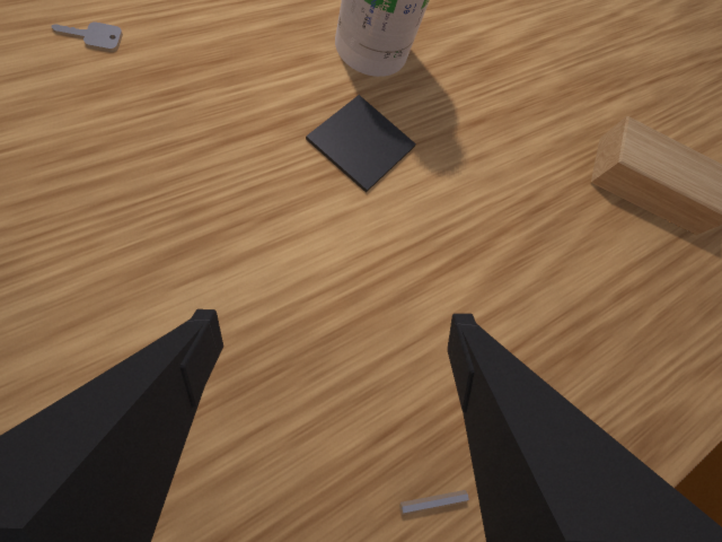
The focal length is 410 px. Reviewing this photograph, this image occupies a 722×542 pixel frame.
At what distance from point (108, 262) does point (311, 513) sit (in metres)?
0.181

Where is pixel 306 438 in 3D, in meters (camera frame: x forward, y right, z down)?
(0.227, -0.031, 0.094)

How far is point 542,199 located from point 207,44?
0.280 m

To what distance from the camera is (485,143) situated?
326 millimetres

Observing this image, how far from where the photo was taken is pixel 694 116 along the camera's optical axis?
39.3 cm

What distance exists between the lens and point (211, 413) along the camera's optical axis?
22.1 cm

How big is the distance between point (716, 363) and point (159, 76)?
1.494 ft

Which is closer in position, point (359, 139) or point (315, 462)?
point (315, 462)

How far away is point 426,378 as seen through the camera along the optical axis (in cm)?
25.3

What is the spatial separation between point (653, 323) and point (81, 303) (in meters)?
0.382

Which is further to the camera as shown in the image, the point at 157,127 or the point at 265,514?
the point at 157,127

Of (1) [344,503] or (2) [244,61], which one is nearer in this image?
(1) [344,503]

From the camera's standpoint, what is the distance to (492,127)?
33.3 centimetres

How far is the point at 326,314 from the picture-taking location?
0.253m

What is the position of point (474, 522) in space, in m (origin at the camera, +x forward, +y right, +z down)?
(0.231, 0.065, 0.143)

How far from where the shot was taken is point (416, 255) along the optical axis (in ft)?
0.917

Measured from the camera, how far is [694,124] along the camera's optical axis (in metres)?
0.389
